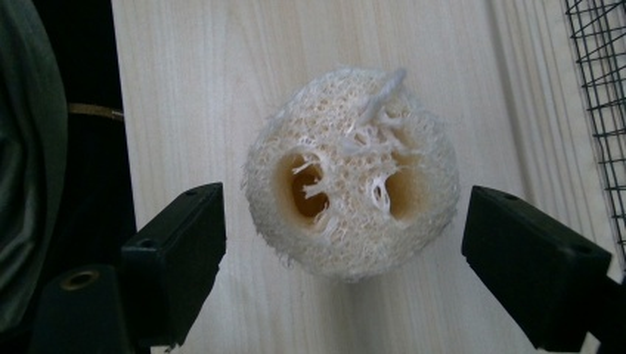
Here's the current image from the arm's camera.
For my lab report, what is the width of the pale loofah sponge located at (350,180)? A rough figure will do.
6 centimetres or so.
